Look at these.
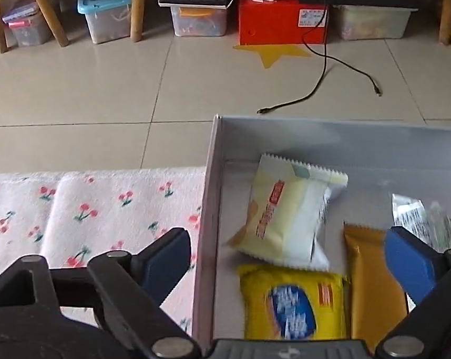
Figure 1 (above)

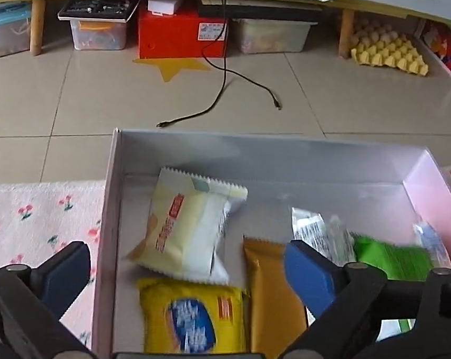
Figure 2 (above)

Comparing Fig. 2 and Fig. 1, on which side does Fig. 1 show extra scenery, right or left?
left
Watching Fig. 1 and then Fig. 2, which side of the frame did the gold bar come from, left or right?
right
